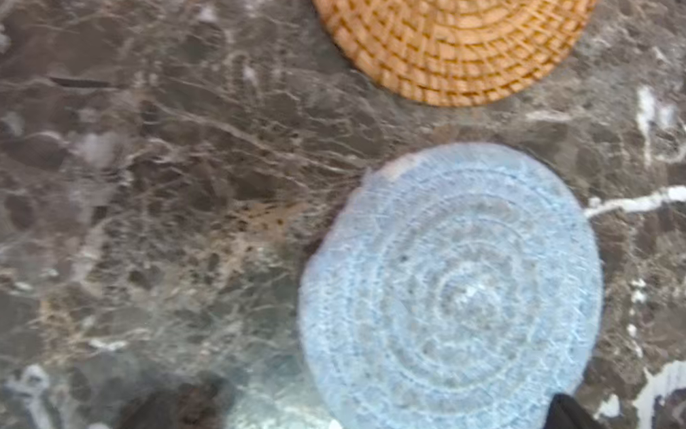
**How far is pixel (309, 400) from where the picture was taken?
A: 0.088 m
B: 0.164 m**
B

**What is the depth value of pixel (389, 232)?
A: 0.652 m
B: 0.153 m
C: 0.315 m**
B

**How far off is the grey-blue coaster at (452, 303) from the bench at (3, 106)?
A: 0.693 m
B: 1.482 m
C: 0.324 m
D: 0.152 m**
D

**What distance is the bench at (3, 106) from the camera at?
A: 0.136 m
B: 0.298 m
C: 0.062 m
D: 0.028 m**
A

